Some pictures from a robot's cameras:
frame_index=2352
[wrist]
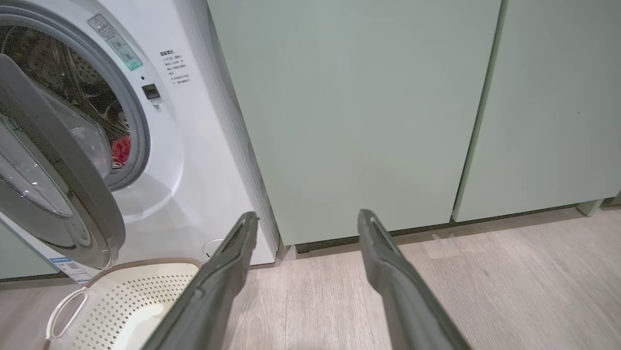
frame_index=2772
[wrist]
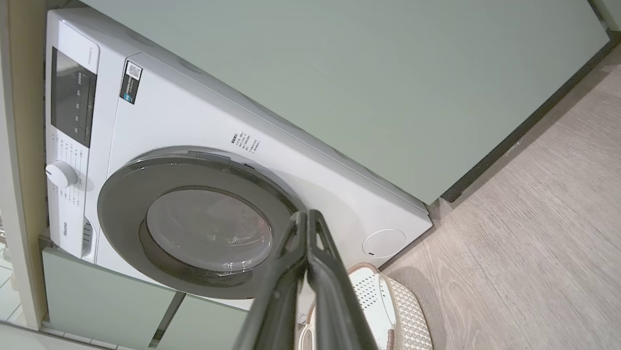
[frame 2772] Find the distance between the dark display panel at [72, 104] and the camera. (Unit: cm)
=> 41.8
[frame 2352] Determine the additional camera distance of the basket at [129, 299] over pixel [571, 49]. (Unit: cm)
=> 18.5
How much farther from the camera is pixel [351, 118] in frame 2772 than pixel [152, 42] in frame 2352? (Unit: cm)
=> 10.3
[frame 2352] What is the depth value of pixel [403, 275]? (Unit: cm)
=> 7.4
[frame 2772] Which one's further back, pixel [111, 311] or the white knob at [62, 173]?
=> pixel [111, 311]
